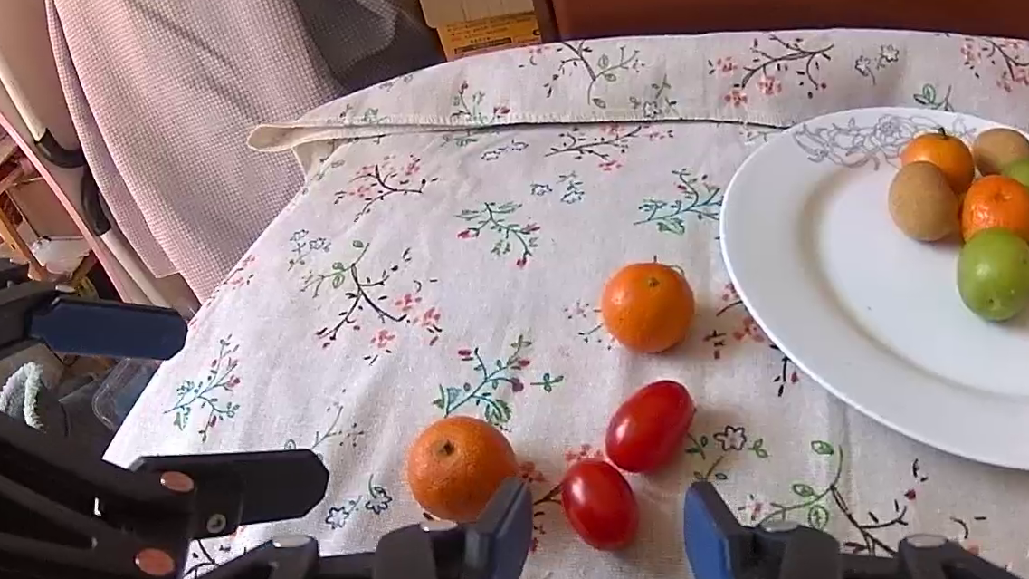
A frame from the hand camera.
**Question:** Would the NumPy slice img[:, :img.shape[1] // 2] include the part of the white plate seen at (862, 306)?
**Answer:** no

**Question:** Starting at the middle of the photo, does the path to the white plate seen at (862, 306) head towards or away from the left border?
**Answer:** away from

